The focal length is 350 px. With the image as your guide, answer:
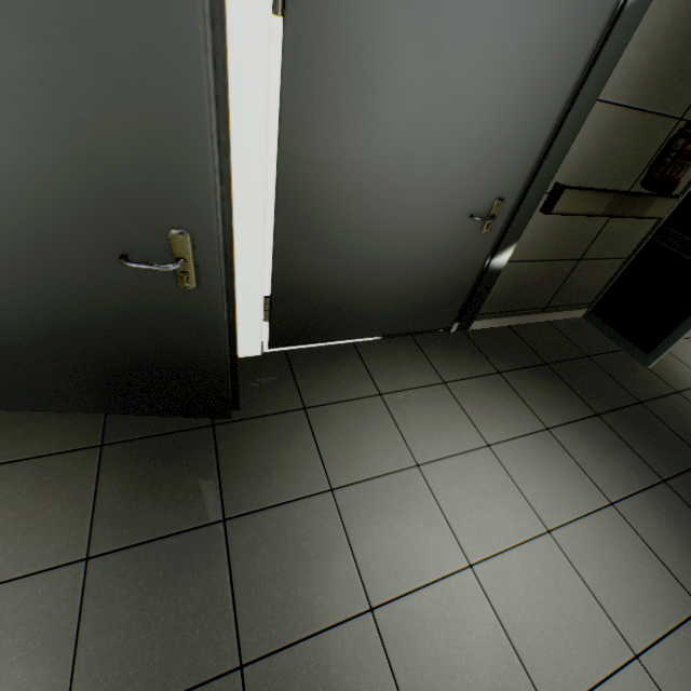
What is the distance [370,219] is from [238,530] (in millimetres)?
1641

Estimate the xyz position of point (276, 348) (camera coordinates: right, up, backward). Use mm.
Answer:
(-454, -18, -2289)

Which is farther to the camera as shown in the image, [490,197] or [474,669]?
[490,197]

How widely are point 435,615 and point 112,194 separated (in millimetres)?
1910

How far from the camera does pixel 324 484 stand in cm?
171

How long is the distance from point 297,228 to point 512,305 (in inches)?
80.0

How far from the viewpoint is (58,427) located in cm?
168

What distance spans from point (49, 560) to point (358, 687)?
1227 millimetres

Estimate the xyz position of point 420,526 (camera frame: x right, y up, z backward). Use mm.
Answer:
(358, -863, -1648)

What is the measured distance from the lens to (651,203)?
255 centimetres

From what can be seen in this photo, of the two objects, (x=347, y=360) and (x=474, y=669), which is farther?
(x=347, y=360)

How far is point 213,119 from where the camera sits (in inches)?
36.8

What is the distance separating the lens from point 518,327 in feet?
10.1

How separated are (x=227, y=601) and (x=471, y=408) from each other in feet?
5.52

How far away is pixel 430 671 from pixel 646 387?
8.98ft

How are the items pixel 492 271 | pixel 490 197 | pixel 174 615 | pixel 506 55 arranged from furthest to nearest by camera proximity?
pixel 492 271, pixel 490 197, pixel 506 55, pixel 174 615

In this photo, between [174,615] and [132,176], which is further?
[174,615]

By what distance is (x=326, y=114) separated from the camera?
1450 mm

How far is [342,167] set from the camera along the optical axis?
162 centimetres

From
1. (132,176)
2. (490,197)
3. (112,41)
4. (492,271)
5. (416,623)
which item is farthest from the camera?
(492,271)

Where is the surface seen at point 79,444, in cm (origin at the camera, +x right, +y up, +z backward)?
(-126, -47, -163)

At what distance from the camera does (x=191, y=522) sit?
1.48 metres

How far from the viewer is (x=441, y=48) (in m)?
1.43
